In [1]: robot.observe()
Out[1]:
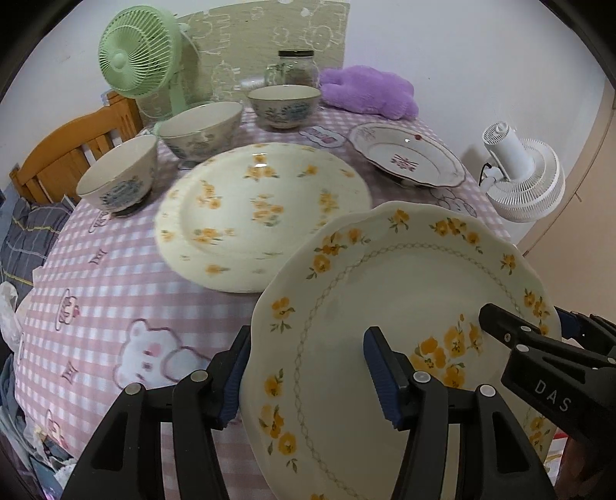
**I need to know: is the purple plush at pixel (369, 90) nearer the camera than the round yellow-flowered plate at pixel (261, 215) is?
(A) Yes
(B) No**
B

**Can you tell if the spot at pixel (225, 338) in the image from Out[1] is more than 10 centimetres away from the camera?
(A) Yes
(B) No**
A

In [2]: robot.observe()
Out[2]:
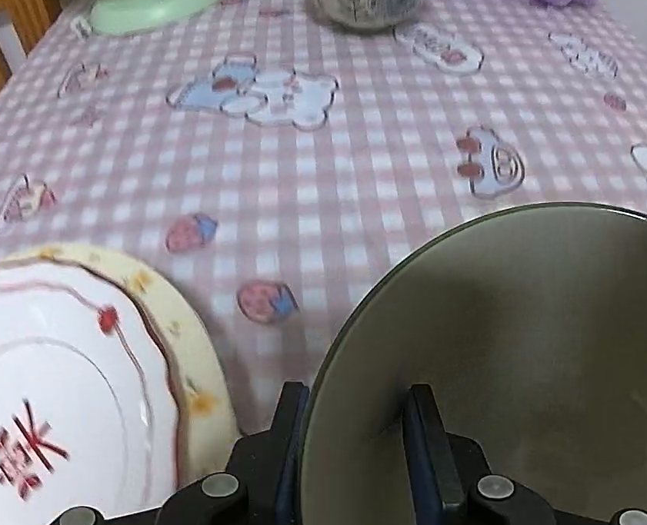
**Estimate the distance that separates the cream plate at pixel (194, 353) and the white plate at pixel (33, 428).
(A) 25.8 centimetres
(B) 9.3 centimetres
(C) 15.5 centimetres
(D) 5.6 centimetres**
B

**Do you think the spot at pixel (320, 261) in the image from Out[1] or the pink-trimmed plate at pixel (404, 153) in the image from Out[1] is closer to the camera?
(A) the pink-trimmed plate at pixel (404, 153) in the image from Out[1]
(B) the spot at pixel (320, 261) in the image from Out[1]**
B

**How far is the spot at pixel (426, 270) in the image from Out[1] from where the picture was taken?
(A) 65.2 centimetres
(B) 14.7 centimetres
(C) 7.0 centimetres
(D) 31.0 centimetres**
B

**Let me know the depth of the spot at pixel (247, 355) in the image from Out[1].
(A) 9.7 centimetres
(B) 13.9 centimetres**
A

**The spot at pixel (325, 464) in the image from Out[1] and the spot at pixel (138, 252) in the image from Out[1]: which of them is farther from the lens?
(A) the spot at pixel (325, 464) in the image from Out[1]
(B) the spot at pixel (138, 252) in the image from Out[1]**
B

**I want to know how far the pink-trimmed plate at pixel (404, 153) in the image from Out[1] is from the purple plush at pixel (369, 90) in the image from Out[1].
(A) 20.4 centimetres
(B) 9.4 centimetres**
A

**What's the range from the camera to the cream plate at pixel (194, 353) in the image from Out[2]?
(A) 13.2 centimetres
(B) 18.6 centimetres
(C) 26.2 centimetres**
B

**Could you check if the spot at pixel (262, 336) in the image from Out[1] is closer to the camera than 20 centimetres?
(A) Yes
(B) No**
A

